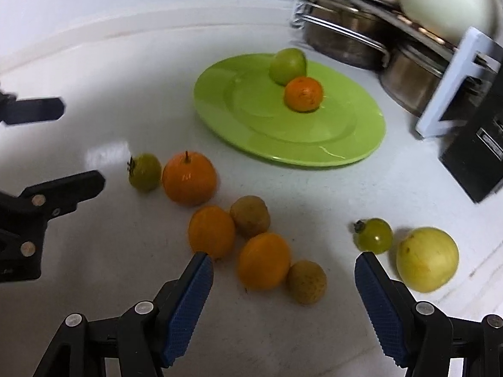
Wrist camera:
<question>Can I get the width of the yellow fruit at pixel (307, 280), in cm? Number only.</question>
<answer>2.5</answer>
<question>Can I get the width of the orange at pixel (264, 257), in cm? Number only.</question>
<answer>3.1</answer>
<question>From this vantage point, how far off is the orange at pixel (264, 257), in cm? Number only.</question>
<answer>15.0</answer>
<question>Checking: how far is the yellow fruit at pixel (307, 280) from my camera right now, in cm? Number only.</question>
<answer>15.2</answer>
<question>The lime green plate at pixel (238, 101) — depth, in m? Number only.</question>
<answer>0.284</answer>
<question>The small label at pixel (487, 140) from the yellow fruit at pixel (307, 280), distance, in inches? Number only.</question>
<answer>10.4</answer>
